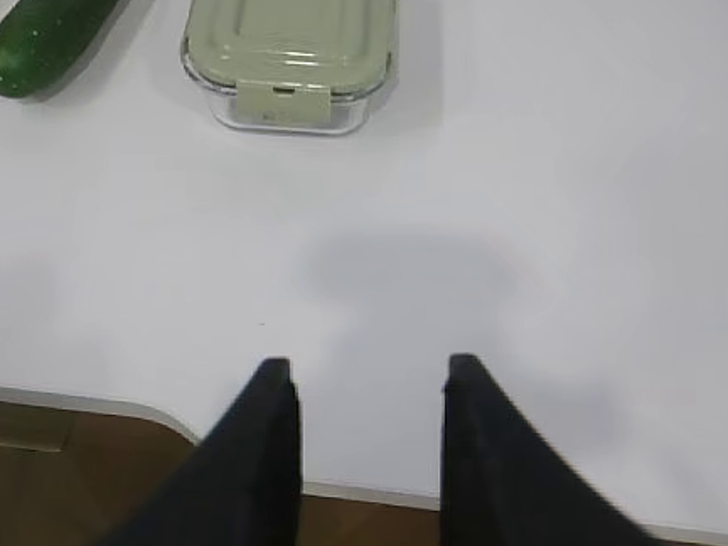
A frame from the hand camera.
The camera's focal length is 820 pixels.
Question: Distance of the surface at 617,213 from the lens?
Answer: About 435mm

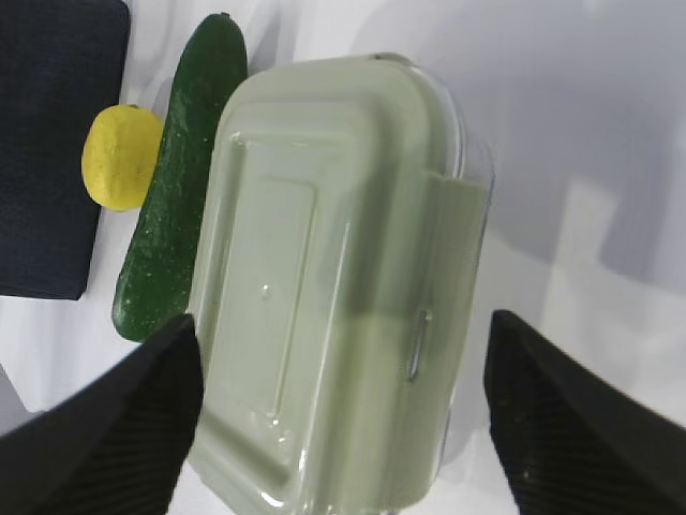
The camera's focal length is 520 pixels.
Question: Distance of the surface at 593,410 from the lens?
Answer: About 79mm

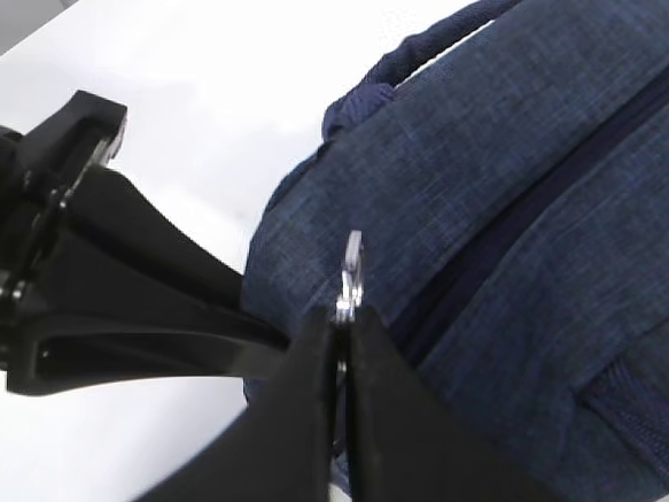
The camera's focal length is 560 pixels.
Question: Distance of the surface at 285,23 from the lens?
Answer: About 565mm

